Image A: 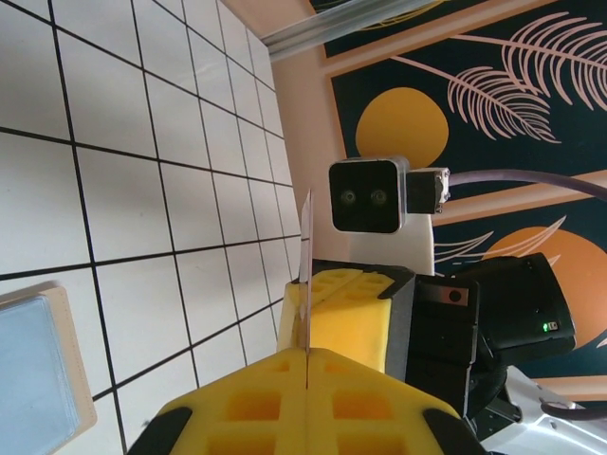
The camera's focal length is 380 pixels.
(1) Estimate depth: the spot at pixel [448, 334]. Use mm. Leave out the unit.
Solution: 190
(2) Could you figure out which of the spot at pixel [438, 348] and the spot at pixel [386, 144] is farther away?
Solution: spot at pixel [386, 144]
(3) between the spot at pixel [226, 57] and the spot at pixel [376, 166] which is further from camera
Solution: spot at pixel [226, 57]
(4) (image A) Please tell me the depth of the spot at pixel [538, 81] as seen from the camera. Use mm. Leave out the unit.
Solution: 667
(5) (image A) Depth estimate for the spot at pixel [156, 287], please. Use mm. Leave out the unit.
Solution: 360
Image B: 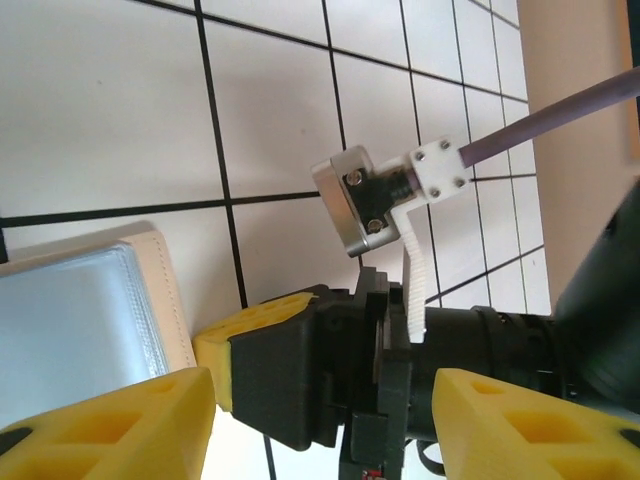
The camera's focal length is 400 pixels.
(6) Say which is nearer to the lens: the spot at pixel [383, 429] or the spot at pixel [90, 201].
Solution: spot at pixel [383, 429]
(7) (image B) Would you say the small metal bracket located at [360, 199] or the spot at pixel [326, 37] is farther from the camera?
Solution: spot at pixel [326, 37]
